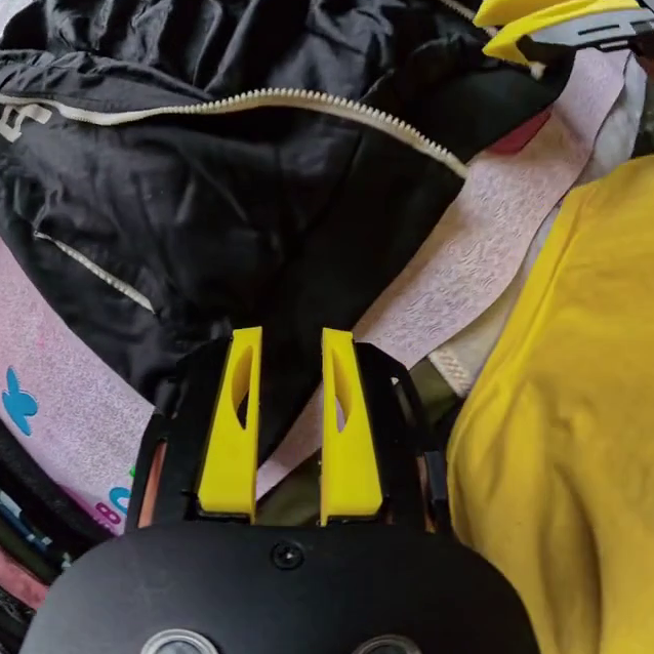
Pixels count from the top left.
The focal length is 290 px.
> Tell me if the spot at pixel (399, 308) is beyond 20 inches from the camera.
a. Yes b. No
b. No
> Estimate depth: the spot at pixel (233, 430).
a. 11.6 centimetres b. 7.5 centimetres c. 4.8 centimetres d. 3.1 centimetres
b. 7.5 centimetres
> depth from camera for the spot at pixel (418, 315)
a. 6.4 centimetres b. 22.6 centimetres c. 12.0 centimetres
b. 22.6 centimetres
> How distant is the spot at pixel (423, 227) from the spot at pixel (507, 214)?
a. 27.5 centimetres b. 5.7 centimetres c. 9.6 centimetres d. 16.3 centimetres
c. 9.6 centimetres
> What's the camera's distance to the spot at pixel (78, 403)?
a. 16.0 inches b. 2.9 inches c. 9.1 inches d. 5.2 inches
c. 9.1 inches
